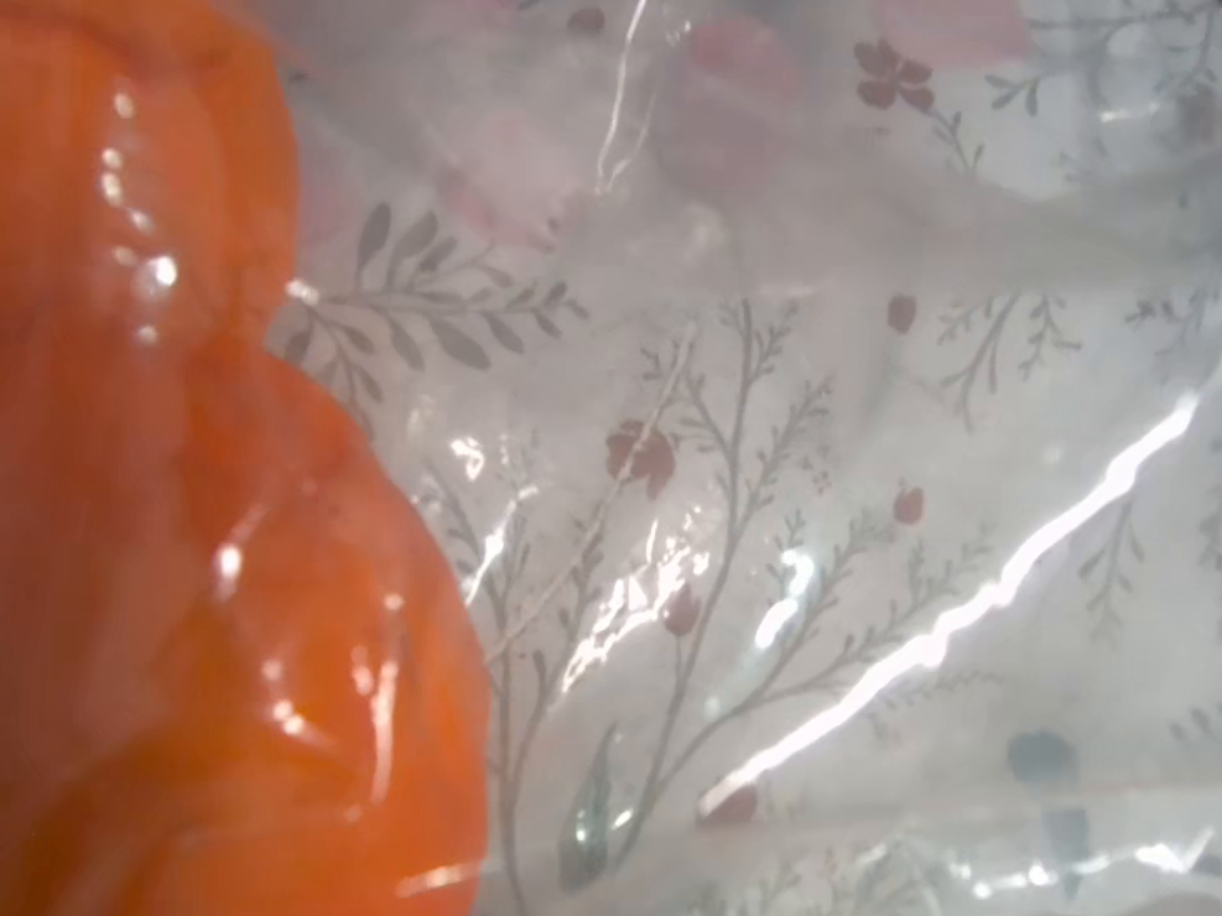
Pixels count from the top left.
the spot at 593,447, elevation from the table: 0 inches.
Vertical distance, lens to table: 5 inches.
